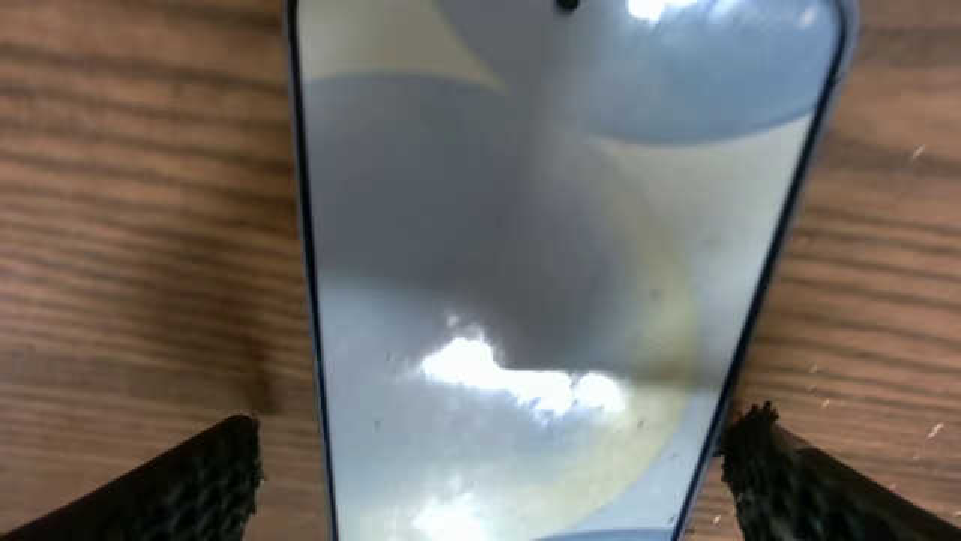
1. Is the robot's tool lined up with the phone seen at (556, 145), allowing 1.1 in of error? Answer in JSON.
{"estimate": false}
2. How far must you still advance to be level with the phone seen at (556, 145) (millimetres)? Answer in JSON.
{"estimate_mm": 8}
